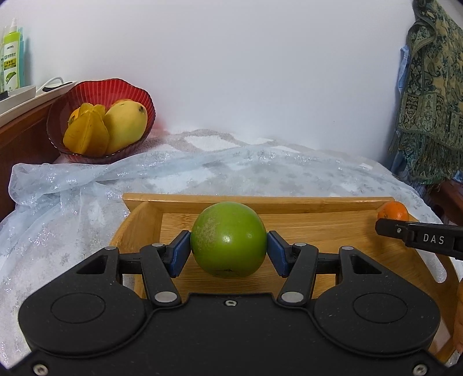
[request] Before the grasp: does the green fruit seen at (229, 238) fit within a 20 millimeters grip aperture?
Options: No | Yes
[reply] No
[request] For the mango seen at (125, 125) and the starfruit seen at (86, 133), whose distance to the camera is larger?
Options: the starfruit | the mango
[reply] the mango
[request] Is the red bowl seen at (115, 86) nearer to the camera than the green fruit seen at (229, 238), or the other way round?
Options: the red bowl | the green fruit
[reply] the green fruit
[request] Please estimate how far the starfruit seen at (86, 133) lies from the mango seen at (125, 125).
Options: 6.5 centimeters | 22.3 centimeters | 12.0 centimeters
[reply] 6.5 centimeters
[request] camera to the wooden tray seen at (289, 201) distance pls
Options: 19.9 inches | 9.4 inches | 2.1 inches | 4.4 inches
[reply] 9.4 inches
